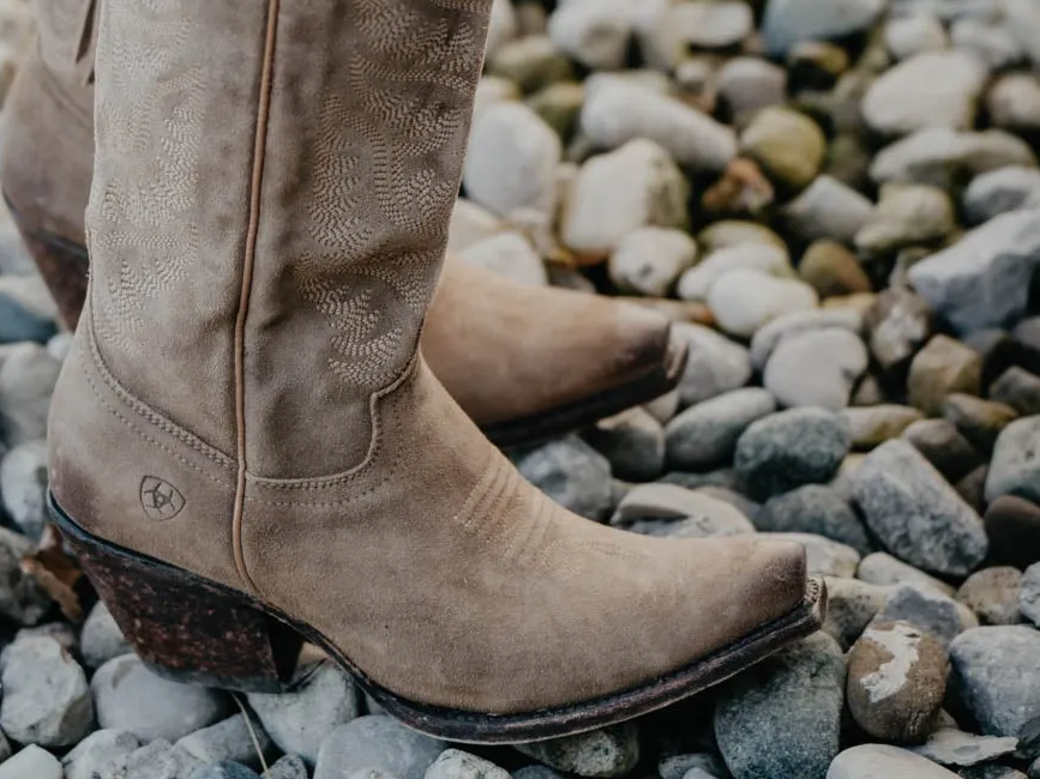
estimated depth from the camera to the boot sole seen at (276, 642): 113.4 cm
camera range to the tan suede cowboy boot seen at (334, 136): 100.3 cm
